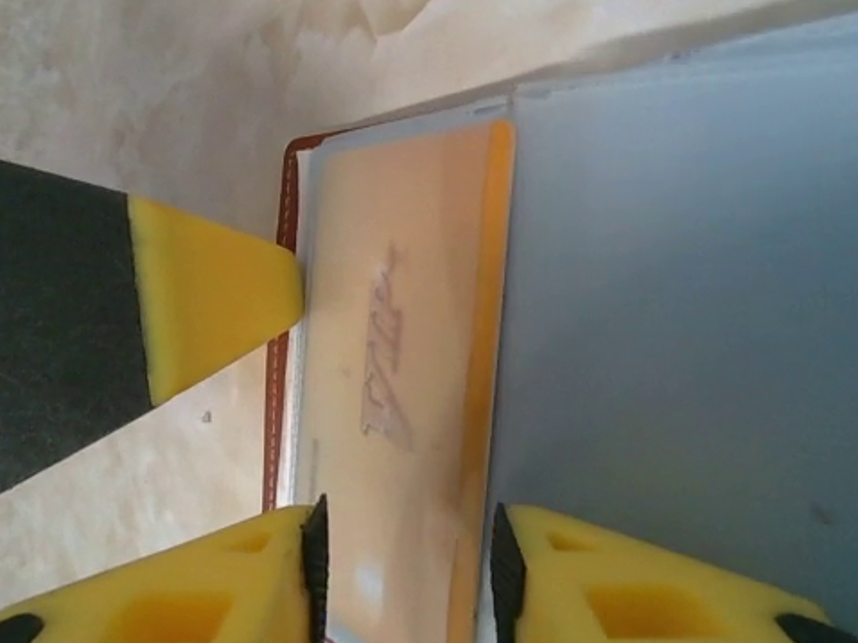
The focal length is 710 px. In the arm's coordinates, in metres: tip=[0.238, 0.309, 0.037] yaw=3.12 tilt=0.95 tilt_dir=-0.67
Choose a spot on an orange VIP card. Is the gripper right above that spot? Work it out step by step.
Orange VIP card: at (408, 229)
Spot straight below the gripper: (518, 509)
Offset right in the image ≈ -0.021 m
Offset up in the image ≈ 0.045 m
Image right, in the arm's axes = (cos(yaw), sin(yaw)) = (cos(3.12), sin(3.12)) = (-1.000, 0.022)
Image up, in the arm's axes = (-sin(yaw), cos(yaw)) = (-0.022, -1.000)
Move = offset right × image right + offset up × image up = -0.021 × (-1.000, 0.022) + 0.045 × (-0.022, -1.000) = (0.020, -0.045) m
Target = tip + move = (0.238, 0.309) + (0.020, -0.045) = (0.258, 0.264) m
Distance to move = √(0.020² + (-0.045)²) = 0.049 m
Lined up (within 0.02 m)? 0.049 ≥ 0.02, so no
